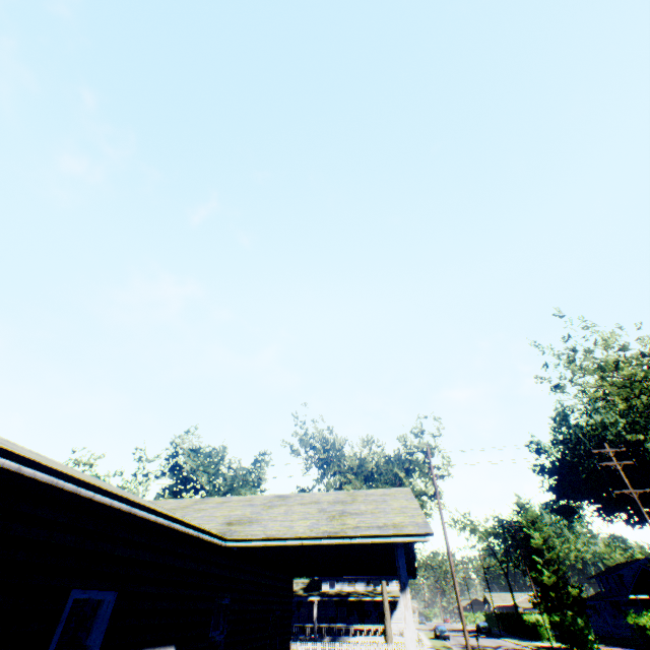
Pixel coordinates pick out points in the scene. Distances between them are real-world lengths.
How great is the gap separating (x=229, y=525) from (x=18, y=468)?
6.18 m

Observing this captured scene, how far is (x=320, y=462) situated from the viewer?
3866 cm

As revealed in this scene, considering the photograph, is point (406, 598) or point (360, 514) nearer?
point (406, 598)

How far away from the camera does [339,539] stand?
6.71 metres

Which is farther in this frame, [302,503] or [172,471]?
[172,471]

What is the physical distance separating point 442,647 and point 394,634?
549cm

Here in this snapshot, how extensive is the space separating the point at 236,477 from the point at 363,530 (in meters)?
76.3

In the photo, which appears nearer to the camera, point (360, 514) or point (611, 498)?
point (360, 514)

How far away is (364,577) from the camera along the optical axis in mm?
14977

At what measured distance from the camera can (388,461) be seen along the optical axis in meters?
37.9

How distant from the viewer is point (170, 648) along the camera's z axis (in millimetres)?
6723

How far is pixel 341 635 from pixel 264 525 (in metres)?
41.2

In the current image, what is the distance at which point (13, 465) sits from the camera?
321 cm

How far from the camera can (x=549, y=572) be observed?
49.1 meters

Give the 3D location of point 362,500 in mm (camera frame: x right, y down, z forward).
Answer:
(1183, 5589, 10367)

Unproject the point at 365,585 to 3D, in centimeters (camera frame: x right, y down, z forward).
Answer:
(525, 3409, 4253)

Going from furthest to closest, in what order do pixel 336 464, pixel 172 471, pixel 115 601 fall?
pixel 172 471 > pixel 336 464 > pixel 115 601

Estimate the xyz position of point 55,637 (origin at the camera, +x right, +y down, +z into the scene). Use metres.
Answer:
(-3.77, 4.36, 4.54)

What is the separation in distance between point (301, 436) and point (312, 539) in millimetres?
28713

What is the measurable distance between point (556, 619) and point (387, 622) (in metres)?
25.1

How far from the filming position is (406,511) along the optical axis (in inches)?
330

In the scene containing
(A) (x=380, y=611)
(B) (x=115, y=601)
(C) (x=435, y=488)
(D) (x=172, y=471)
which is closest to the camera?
(B) (x=115, y=601)

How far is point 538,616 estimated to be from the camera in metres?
44.2
